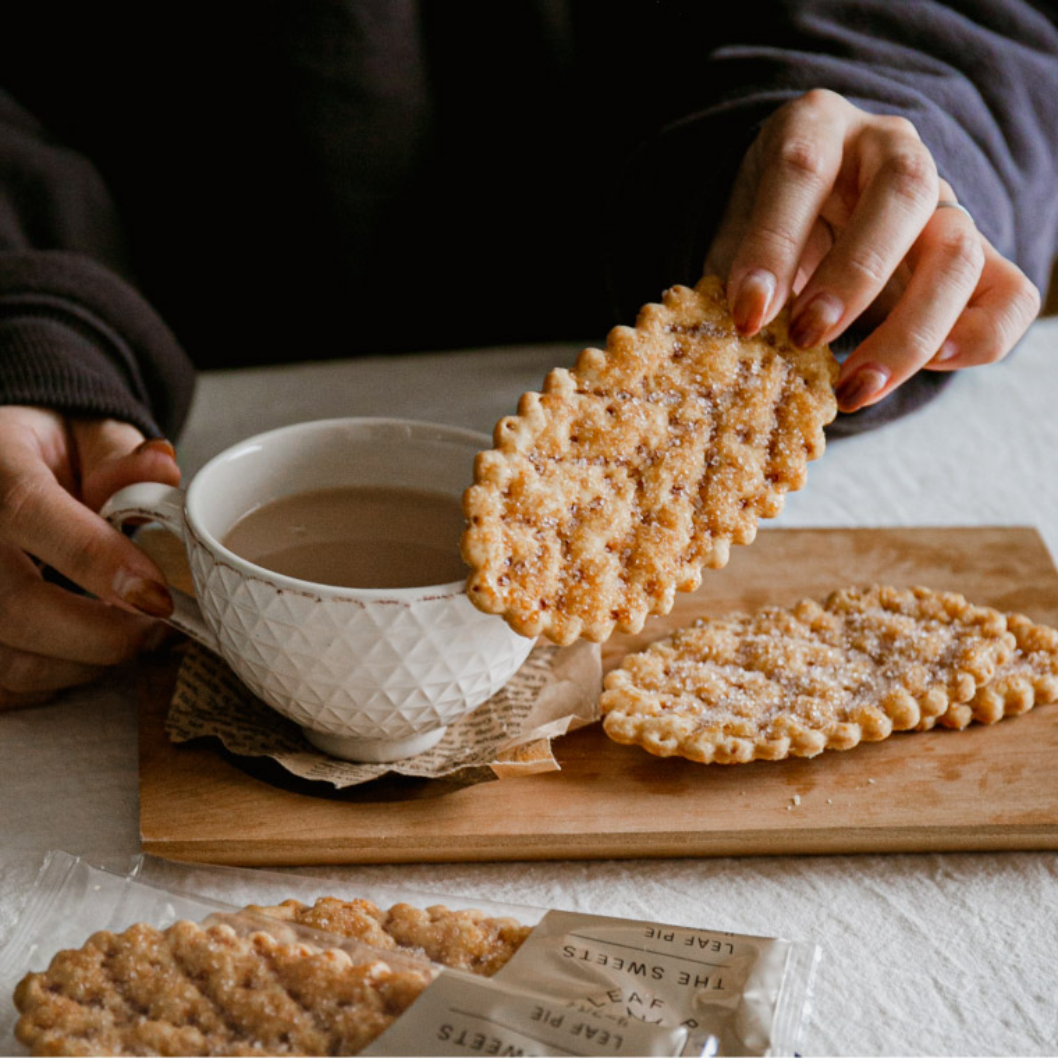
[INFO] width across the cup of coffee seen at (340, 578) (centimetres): 9.9
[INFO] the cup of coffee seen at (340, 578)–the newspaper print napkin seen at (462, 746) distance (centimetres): 6.1
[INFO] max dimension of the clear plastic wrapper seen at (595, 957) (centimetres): 16.1
